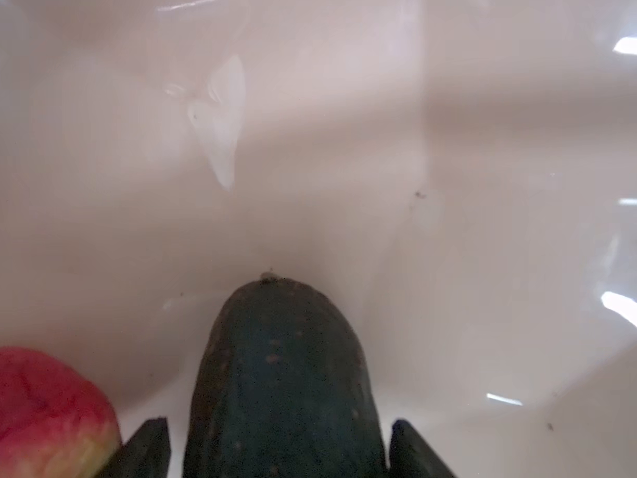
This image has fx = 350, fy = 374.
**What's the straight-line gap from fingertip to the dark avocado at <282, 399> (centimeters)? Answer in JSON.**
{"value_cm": 3.0}

